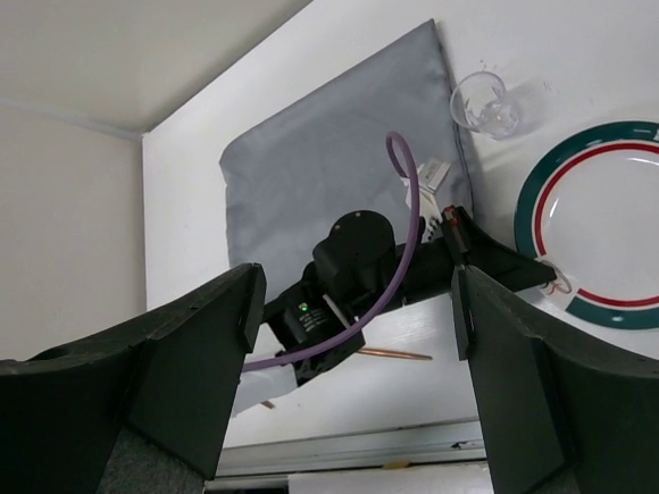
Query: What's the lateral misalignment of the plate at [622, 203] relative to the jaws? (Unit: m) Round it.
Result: It's 0.25 m to the right.
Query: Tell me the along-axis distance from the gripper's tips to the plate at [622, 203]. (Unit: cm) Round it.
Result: The plate at [622, 203]: 22 cm.
